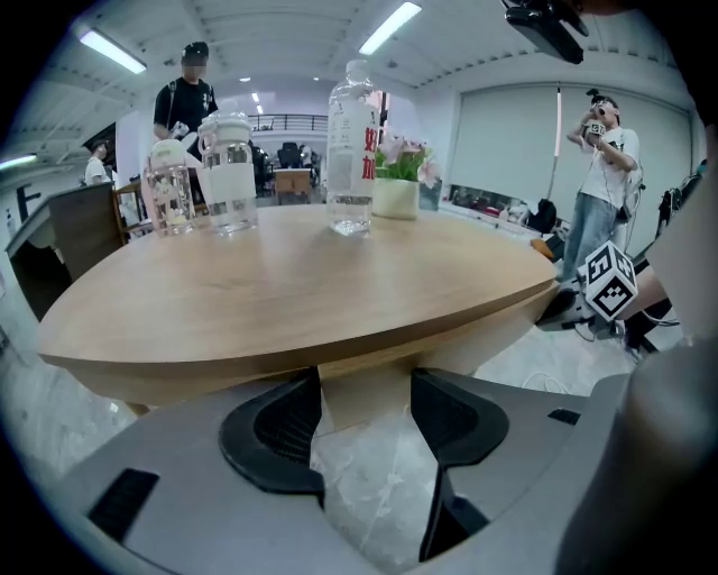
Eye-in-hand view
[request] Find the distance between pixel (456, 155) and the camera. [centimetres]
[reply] About 235 cm.
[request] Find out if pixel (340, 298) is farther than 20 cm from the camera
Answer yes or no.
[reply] No.
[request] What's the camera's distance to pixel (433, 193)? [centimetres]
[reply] About 269 cm.
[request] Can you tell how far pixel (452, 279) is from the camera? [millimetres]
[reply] About 125 mm.
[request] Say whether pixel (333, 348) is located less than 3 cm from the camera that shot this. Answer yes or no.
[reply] No.
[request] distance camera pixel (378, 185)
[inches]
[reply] About 12 in.
